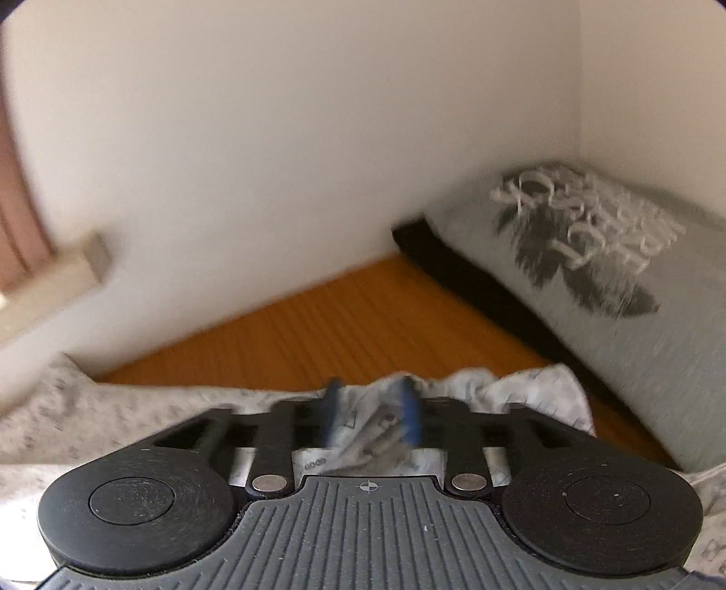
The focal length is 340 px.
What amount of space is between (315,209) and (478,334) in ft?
0.490

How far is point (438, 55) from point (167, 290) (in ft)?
0.928

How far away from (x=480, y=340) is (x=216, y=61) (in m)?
0.255

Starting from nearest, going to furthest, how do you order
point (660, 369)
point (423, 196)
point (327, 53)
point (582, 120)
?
point (660, 369)
point (327, 53)
point (423, 196)
point (582, 120)

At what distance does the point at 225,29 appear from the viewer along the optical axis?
0.147 meters

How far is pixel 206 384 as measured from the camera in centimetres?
21.8

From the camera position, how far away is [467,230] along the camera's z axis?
0.875ft

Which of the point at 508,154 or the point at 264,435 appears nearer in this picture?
the point at 264,435

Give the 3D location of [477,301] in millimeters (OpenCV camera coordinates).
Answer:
(78, -3, 245)

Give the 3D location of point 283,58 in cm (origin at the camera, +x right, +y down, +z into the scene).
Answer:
(-5.8, -16.3, 17.8)

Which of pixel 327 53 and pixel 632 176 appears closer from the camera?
pixel 327 53

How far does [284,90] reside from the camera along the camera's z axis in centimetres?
19.0

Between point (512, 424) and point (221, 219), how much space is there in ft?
0.701

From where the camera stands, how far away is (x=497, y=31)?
0.769ft

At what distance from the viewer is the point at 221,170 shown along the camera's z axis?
0.197 meters

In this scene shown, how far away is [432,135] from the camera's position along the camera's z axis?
0.263 metres

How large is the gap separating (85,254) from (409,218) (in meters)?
0.254

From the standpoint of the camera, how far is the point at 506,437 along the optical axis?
0.071 metres

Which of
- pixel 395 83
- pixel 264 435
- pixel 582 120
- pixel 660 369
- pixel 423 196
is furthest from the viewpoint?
pixel 582 120

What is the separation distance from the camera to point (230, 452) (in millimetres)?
68

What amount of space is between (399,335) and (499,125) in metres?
0.234

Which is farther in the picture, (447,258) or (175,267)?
(447,258)

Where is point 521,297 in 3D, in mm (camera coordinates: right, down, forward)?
(102, -5, 218)
